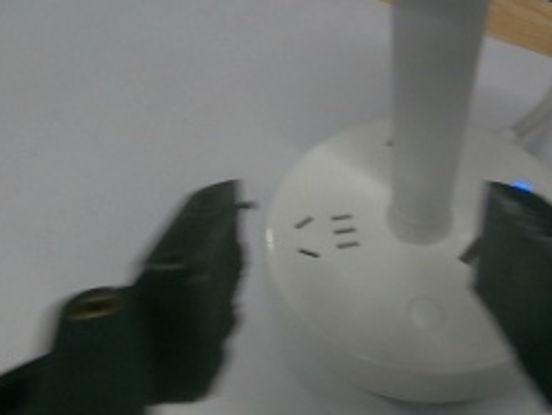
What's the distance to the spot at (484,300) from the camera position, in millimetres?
93 millimetres.
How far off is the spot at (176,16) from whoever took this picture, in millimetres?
355 millimetres.
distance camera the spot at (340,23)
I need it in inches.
12.7 inches.
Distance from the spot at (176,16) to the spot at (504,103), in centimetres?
23.8 centimetres.
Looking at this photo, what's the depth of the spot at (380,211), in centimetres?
18.0 centimetres.
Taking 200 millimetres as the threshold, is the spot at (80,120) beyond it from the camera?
Yes.
